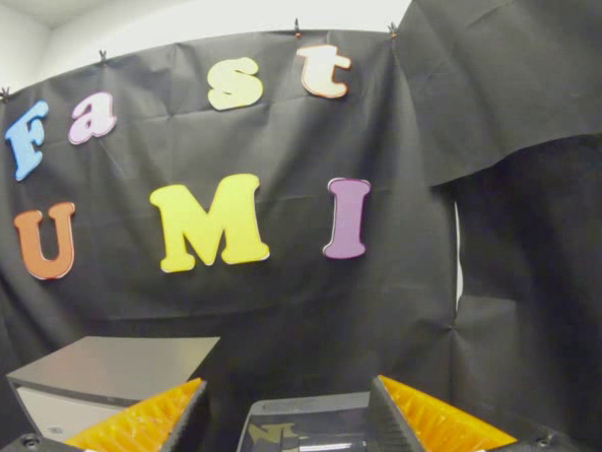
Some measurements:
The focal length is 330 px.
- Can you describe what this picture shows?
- A gripper with two orange fingers faces a black cloth backdrop decorated with colourful letters spelling "Fast UMI", with a grey-topped box-like object at the lower left and a shiny dark-topped object at the bottom.
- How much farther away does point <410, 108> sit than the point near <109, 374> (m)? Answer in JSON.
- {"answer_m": 0.629}
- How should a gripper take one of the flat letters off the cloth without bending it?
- Grip its edges gently
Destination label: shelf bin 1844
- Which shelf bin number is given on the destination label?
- The destination label gives shelf bin 1844.
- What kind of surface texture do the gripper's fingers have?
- Raised ridges
